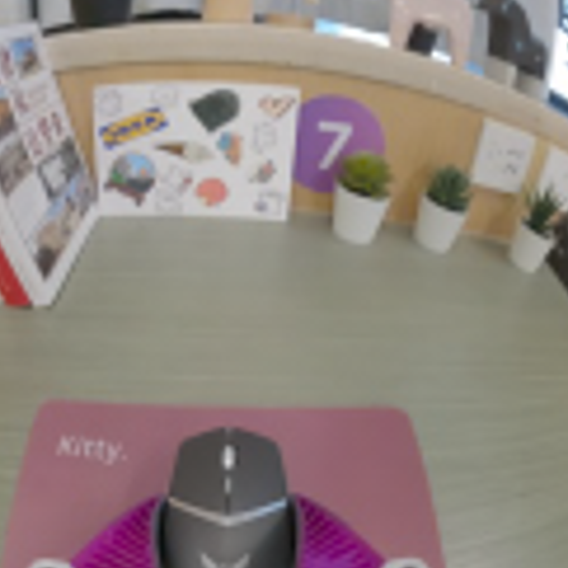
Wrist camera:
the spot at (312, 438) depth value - 25.6 centimetres.
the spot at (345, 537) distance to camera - 11.0 centimetres.
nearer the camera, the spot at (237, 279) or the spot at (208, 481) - The spot at (208, 481).
